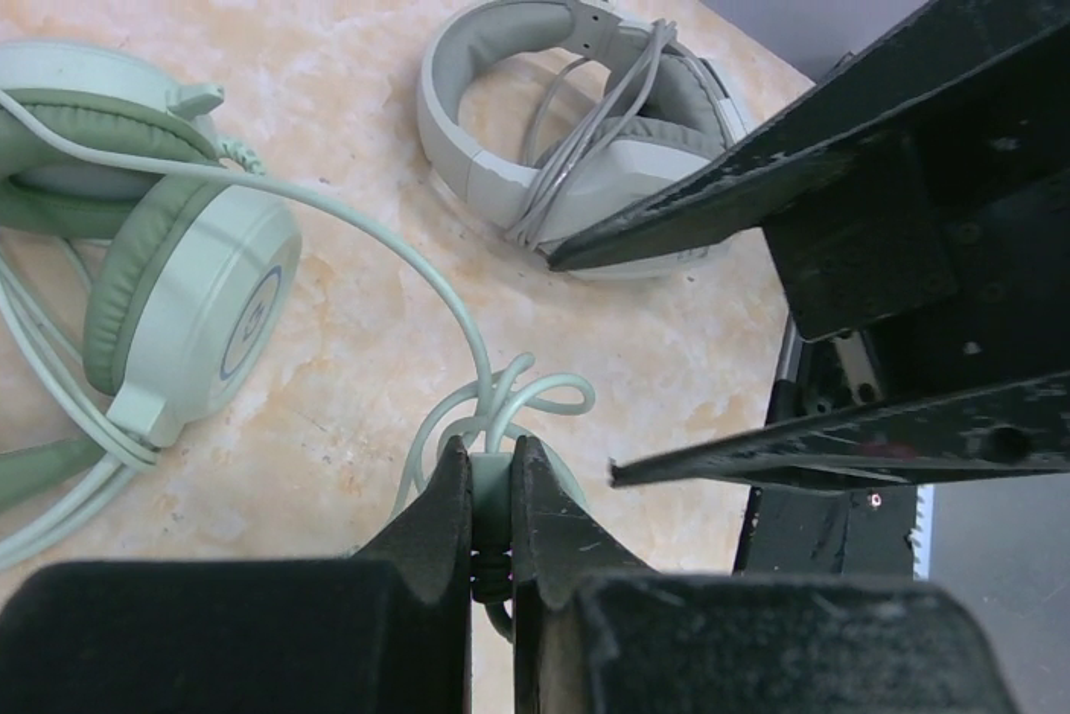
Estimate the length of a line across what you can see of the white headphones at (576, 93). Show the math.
True span ≈ 15.7 cm
Edge pixels: (437, 171), (673, 39)
Span in pixels = √((673 - 437)² + (171 - 39)²) = 270 px
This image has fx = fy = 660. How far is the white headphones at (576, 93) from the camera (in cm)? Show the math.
Depth = focal length × true span / span in pixels = 660 × 15.7 / 270 = 38.4 cm
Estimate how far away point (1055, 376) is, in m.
0.127
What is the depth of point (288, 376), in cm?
31.6
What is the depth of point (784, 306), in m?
0.461
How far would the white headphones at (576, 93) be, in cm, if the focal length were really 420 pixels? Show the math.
Depth = focal length × true span / span in pixels = 420 × 15.7 / 270 = 24.4 cm
